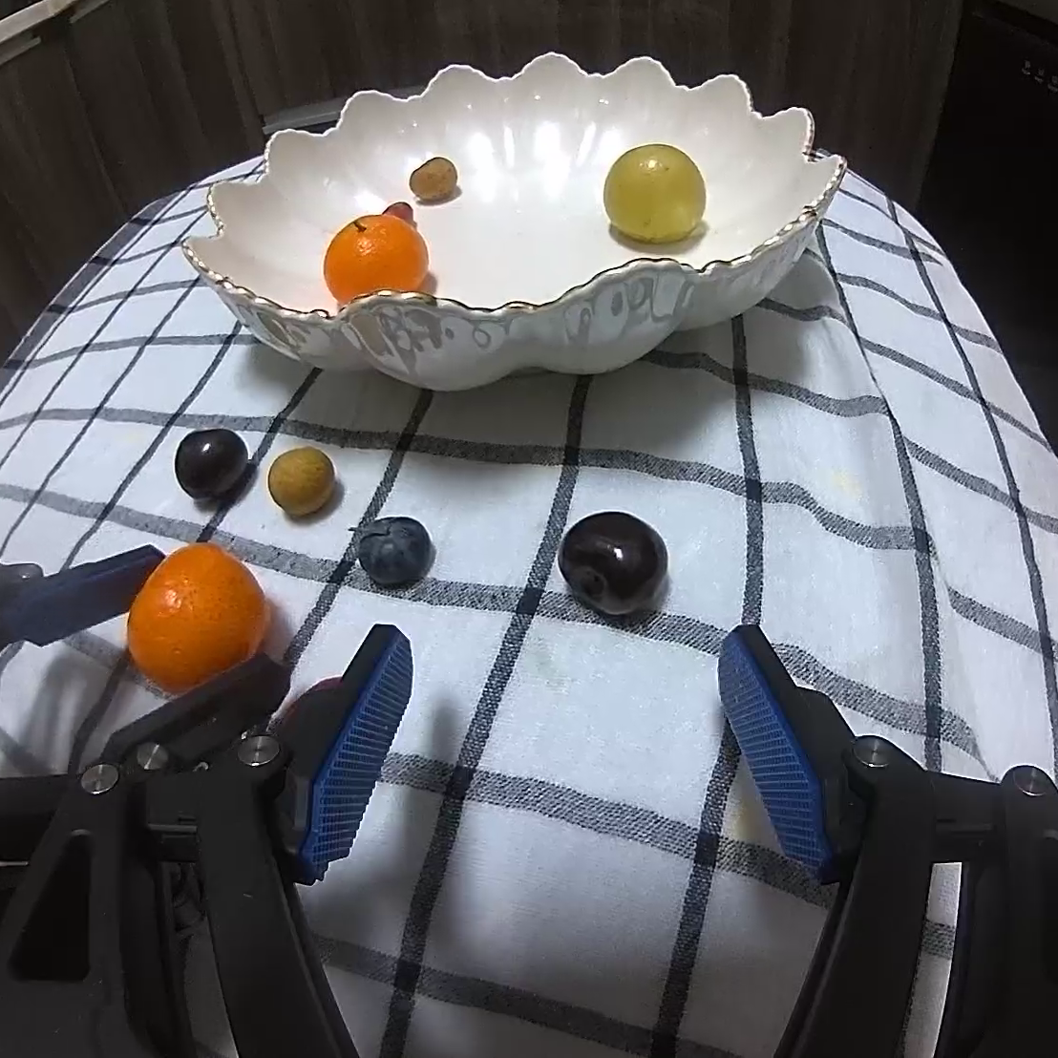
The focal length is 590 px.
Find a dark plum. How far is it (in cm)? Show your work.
Position in the image: (612, 562)
Edges: (557, 554), (666, 573)
Size in the image = sqrt((666 - 557)^2 + (573 - 554)^2) = 111 px
True size: about 2.9 cm
Depth = focal length * true size / size in the image = 590 * 2.9 / 111 = 15.4 cm
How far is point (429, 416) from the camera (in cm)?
21.1
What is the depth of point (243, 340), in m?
0.251
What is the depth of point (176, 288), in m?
0.288
